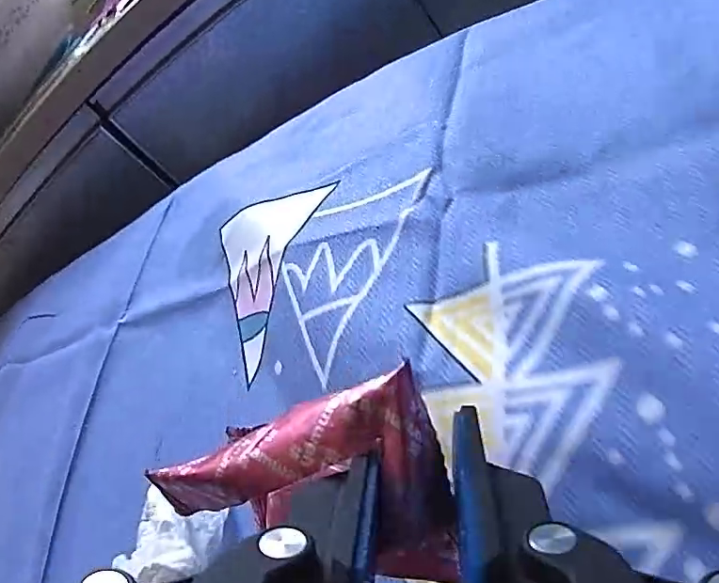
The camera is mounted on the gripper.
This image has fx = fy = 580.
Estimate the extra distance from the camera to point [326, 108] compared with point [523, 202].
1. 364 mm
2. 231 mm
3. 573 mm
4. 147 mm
4
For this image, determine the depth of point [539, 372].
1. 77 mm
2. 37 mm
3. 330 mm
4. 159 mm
4
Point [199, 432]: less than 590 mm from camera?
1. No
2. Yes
2
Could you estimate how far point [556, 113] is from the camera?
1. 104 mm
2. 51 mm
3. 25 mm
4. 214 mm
4
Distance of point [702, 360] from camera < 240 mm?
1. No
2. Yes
2
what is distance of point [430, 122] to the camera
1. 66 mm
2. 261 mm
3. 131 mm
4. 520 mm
2
